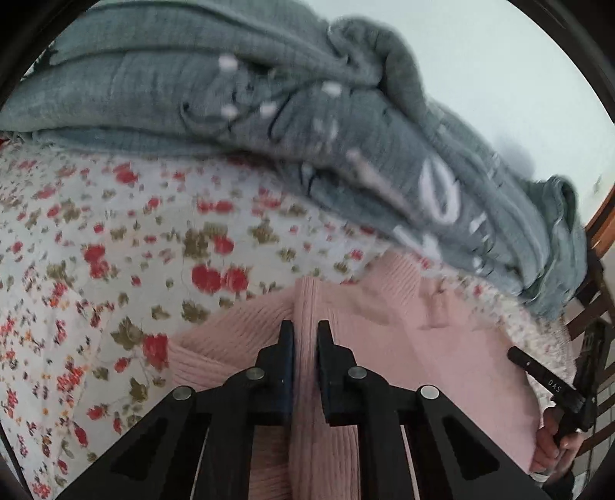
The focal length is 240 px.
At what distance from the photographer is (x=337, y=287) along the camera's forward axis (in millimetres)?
180

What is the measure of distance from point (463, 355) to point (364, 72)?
32.5 centimetres

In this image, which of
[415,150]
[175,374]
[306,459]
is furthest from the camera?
[415,150]

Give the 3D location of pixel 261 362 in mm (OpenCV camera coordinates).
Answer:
(-16, 37, 87)

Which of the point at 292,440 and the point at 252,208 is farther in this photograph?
the point at 252,208

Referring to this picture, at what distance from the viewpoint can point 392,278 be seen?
19.8cm

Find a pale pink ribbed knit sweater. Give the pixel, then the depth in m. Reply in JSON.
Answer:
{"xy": [404, 346], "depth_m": 0.166}

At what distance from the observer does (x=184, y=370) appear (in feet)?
0.327

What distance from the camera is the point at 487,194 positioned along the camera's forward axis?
0.834ft

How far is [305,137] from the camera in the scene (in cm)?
19.4

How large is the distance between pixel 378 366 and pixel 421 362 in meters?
0.052

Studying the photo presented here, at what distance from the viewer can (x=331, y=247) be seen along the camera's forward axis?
0.741ft

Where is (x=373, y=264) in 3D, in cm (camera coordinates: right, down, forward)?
(7.1, -0.3, 23.6)

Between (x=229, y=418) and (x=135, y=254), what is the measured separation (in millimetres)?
141

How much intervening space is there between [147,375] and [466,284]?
394mm

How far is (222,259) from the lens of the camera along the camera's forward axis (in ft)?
0.569

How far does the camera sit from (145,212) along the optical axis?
0.166m

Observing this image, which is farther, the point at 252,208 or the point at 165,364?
the point at 252,208
